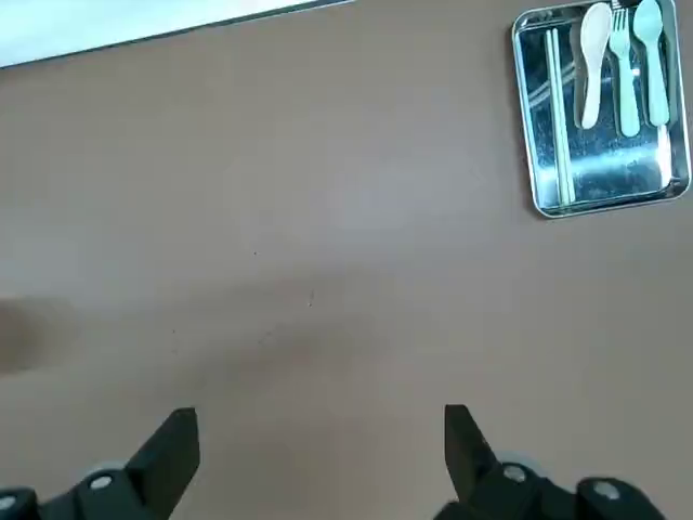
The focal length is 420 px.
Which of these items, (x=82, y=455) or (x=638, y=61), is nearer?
(x=638, y=61)

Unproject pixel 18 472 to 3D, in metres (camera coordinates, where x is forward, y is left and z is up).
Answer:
(0.581, 0.458, -0.294)

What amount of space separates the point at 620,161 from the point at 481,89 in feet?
0.675

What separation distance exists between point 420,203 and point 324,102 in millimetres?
182

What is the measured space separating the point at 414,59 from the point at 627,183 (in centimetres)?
32.2

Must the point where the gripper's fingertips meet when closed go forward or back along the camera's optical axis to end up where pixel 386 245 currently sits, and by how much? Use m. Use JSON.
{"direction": "forward", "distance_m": 0.399}

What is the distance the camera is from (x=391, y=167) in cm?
54.8

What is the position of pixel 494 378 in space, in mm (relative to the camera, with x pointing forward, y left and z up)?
(563, -197, -157)

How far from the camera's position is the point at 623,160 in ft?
1.780

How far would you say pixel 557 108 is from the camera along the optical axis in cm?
54.0

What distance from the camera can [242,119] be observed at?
54.7 centimetres

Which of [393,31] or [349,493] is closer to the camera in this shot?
[393,31]

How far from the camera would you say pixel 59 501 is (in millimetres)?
97

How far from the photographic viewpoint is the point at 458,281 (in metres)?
0.556

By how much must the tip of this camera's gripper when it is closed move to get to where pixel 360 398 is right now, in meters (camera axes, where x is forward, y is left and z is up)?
(0.412, -0.025, -0.130)

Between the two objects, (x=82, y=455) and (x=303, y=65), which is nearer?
(x=303, y=65)

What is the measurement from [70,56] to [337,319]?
0.491 metres

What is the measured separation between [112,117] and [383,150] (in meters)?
0.361

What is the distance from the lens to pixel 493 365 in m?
0.562

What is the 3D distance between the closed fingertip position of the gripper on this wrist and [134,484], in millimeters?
69

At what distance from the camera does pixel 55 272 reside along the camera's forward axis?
0.564m

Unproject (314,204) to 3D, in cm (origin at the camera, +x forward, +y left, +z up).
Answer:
(55.2, 4.4, 7.6)

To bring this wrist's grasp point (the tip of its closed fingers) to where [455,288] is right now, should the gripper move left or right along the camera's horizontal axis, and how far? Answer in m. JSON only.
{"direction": "right", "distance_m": 0.151}

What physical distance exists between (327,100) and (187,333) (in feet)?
1.186

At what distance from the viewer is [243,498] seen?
57.8 centimetres
